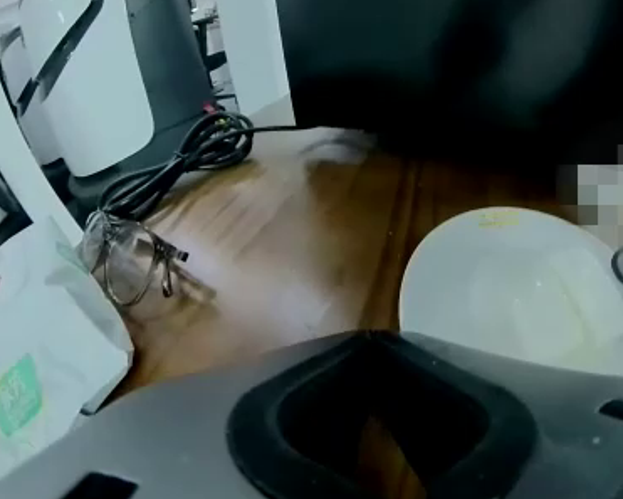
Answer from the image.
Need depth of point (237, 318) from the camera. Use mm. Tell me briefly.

The distance between the lens and point (237, 318) is 154 mm.

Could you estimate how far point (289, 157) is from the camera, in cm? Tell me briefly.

Looking through the camera, point (289, 157) is about 27.8 cm away.

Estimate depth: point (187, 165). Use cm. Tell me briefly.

From the viewpoint of this photo, point (187, 165) is 26.2 cm away.

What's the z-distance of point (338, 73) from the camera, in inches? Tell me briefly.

From where the picture was taken, point (338, 73) is about 8.6 in away.

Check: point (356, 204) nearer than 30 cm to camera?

Yes.

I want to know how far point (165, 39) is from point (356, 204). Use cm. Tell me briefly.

Point (356, 204) lies at a distance from point (165, 39) of about 123.9 cm.

